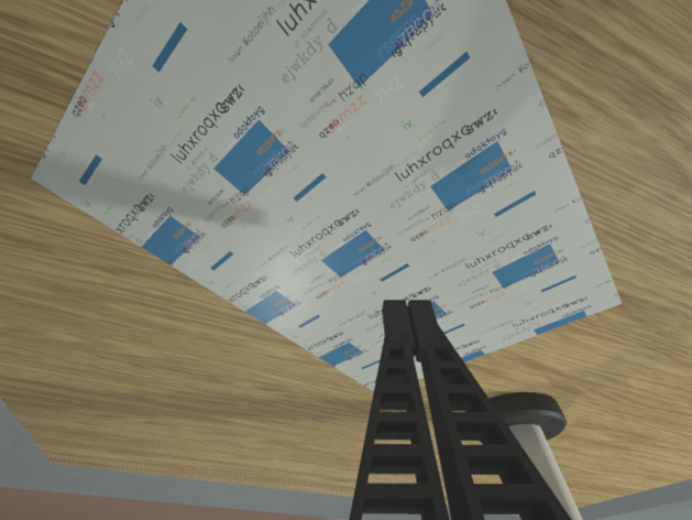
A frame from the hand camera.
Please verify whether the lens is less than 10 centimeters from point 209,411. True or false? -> False.
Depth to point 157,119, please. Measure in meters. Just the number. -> 0.133
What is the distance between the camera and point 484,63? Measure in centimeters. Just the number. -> 11.8
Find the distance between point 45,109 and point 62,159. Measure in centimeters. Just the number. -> 2.3
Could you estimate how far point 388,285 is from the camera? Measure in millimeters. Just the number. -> 198
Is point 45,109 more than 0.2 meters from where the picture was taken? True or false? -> False.
